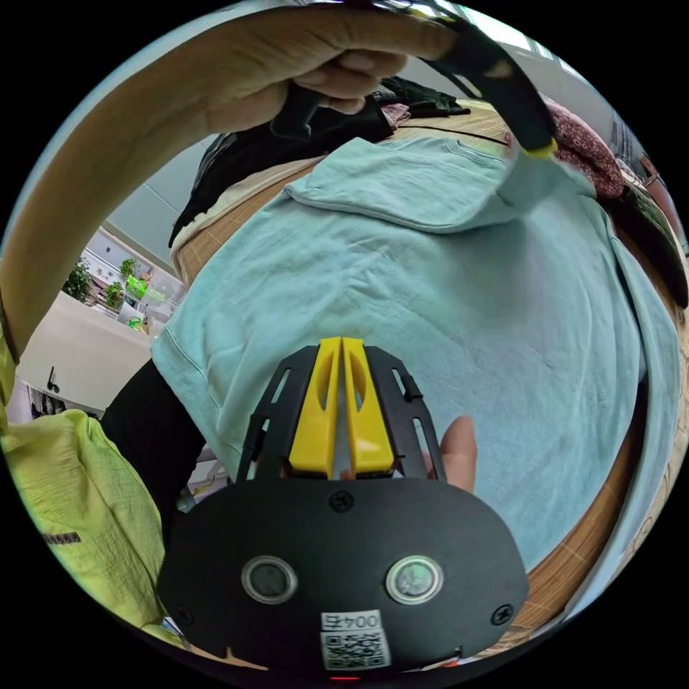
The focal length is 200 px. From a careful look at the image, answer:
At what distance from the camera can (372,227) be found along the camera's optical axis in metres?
0.23

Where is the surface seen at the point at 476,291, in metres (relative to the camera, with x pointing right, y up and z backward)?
(0.127, 0.053, -0.160)

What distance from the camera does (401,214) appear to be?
215 millimetres

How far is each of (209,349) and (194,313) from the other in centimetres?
9.6

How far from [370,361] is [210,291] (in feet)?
1.10

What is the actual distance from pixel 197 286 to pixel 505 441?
47.7 centimetres

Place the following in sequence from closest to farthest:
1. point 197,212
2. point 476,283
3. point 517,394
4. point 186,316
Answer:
point 517,394, point 476,283, point 186,316, point 197,212

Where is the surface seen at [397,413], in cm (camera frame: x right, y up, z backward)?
(2.1, -2.6, -7.4)

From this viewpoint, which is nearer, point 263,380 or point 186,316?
point 263,380

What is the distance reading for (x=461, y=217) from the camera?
0.19 metres

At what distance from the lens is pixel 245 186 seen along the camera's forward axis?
1.526ft

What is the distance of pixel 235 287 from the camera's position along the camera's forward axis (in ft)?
0.92

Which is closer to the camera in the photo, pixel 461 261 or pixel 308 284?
pixel 461 261

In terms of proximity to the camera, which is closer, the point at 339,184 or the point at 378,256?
the point at 378,256

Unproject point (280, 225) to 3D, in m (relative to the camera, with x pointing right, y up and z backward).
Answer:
(-0.108, 0.215, -0.302)

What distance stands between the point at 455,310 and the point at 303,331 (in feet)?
0.48

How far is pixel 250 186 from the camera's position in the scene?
18.02 inches

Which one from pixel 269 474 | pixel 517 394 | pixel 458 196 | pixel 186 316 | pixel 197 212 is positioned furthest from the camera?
pixel 197 212

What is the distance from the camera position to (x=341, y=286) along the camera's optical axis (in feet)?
0.68

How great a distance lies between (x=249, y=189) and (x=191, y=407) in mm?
613

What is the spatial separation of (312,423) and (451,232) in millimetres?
229

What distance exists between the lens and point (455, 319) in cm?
16.0

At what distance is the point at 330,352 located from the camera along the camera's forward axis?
107 millimetres
